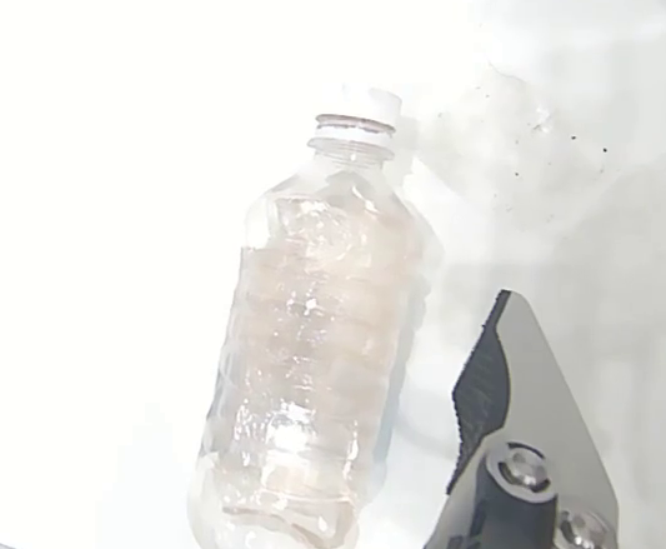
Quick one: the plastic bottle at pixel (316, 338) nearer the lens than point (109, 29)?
yes

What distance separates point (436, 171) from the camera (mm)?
The camera is 258mm from point (436, 171).

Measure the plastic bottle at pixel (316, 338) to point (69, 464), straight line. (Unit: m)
~0.167m

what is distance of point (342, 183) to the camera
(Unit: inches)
It's about 8.8in away.

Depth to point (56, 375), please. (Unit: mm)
Depth: 288mm.

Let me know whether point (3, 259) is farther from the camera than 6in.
yes

